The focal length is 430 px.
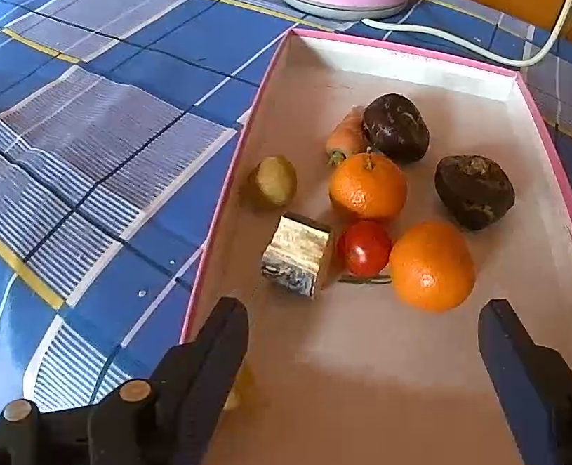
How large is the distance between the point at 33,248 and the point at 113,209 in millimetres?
51

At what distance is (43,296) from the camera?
0.621ft

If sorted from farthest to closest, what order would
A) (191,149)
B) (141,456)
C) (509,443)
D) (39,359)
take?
(191,149), (39,359), (509,443), (141,456)

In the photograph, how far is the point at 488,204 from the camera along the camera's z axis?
20.7cm

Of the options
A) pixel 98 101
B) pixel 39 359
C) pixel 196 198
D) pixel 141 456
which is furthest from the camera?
pixel 98 101

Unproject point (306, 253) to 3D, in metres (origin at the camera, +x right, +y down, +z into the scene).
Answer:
(0.008, 0.008, 0.176)

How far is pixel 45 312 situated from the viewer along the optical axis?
0.18 meters

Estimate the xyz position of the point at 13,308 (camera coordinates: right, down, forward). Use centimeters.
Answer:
(-14.1, 4.1, 18.7)

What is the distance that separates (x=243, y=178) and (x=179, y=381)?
15.3 cm

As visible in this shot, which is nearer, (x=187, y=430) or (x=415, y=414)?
(x=187, y=430)

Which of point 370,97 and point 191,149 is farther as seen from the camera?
point 370,97

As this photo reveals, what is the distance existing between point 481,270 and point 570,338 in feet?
0.20

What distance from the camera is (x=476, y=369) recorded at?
174 millimetres

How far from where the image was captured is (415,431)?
0.16m

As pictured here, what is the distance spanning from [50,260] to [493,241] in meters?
0.24

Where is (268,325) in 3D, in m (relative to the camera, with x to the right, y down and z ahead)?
(-0.008, 0.041, 0.186)

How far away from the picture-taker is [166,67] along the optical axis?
1.010 ft

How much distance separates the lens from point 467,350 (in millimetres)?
179

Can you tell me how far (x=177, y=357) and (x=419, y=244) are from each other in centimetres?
11.8

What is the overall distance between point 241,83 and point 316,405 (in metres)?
0.23

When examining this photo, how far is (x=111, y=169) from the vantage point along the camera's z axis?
239 mm

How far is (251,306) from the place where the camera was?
0.627ft

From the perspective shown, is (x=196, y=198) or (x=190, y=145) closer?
(x=196, y=198)
